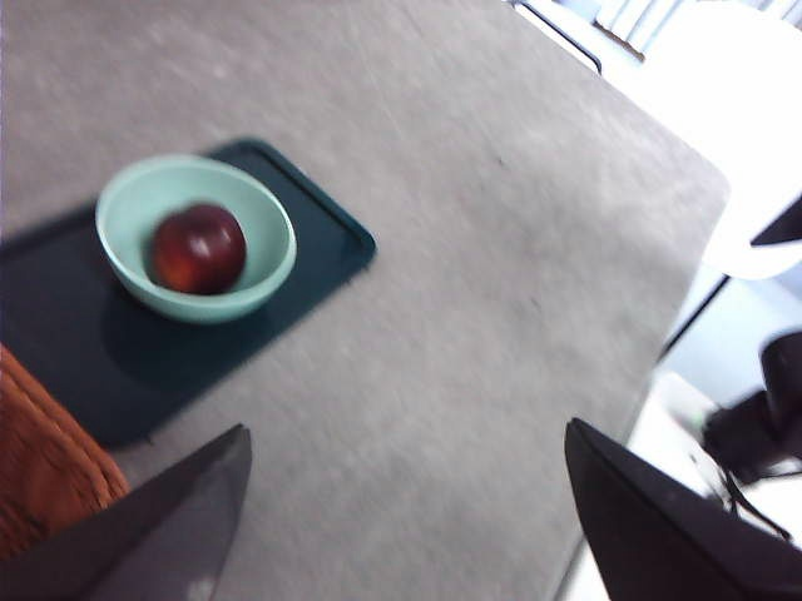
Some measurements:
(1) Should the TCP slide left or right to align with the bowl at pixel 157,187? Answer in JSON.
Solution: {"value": "left"}
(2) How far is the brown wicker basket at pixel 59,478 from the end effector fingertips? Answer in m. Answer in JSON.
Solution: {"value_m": 0.235}
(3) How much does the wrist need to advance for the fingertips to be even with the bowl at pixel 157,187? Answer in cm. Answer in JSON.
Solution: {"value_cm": 30.1}
